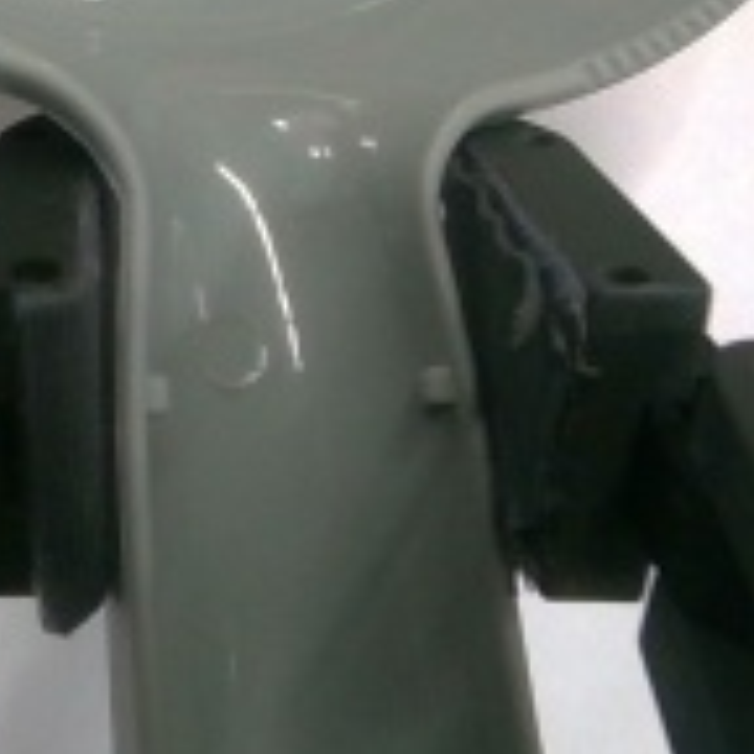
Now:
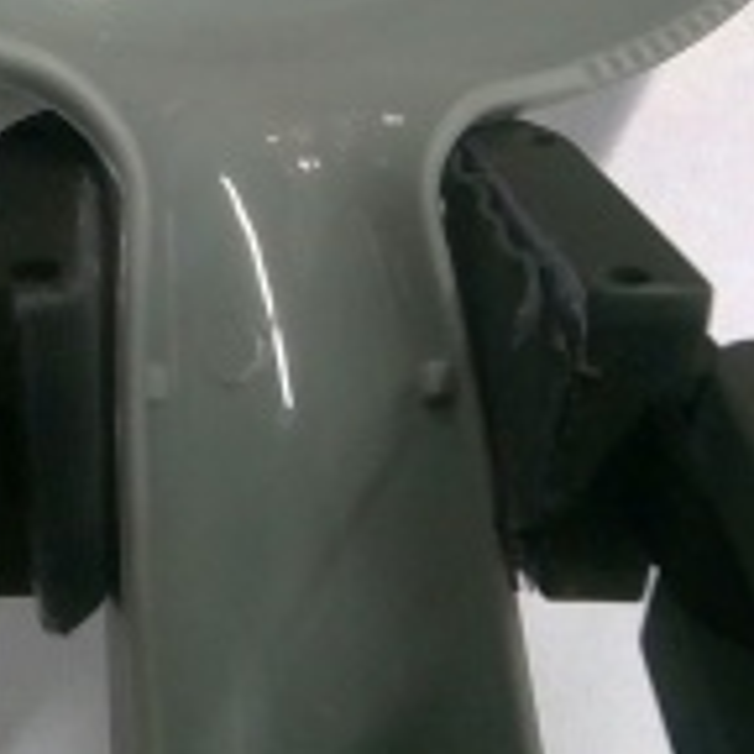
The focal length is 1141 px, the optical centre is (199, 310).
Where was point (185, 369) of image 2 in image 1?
moved
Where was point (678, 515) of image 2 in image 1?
on the gripper
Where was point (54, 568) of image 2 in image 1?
on the gripper
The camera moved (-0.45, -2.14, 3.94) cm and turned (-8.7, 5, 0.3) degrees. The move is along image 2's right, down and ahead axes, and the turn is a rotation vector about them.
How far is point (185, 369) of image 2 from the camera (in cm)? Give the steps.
In image 1: it moved, so can't triangulate
Depth by eye ~ 9.0 cm
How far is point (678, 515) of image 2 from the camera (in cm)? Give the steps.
In image 1: it moves with the camera, so can't triangulate
Depth by eye ~ 8.0 cm
